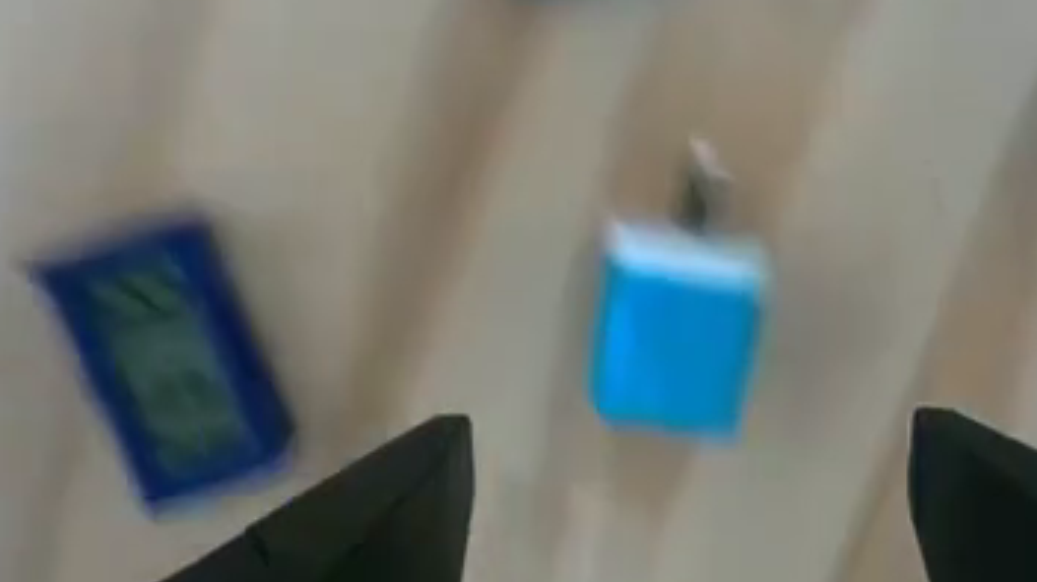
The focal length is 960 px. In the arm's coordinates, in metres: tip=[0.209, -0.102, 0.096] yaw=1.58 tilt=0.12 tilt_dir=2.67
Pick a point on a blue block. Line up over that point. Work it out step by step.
Blue block: at (680, 291)
Going straight down, the gripper lands at: (639, 280)
Gap right in the image ≈ 0.008 m
Gap up in the image ≈ -0.002 m
Image right, in the arm's axes = (cos(yaw), sin(yaw)) = (cos(1.58), sin(1.58)) = (-0.009, 1.000)
Image up, in the arm's axes = (-sin(yaw), cos(yaw)) = (-1.000, -0.009)
Move = gap right * image right + gap up * image up = 0.008 * (-0.009, 1.000) + (-0.002) * (-1.000, -0.009) = (0.002, 0.008) m
Goal = tip + move = (0.209, -0.102) + (0.002, 0.008) = (0.211, -0.094) m
Distance to move = sqrt(0.002^2 + 0.008^2) = 0.008 m
Lined up before moving (within 0.02 m)? 0.008 < 0.02, so yes
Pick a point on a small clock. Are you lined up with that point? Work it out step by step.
Small clock: at (175, 370)
Going straight down, the gripper lands at: (639, 280)
Gap right in the image ≈ -0.100 m
Gap up in the image ≈ -0.023 m
Image right, in the arm's axes = (cos(yaw), sin(yaw)) = (cos(1.58), sin(1.58)) = (-0.009, 1.000)
Image up, in the arm's axes = (-sin(yaw), cos(yaw)) = (-1.000, -0.009)
Move = gap right * image right + gap up * image up = -0.100 * (-0.009, 1.000) + (-0.023) * (-1.000, -0.009) = (0.024, -0.100) m
Goal = tip + move = (0.209, -0.102) + (0.024, -0.100) = (0.233, -0.202) m
Distance to move = sqrt(0.024^2 + (-0.100)^2) = 0.103 m
Lined up (within 0.02 m)? 0.103 >= 0.02, so no
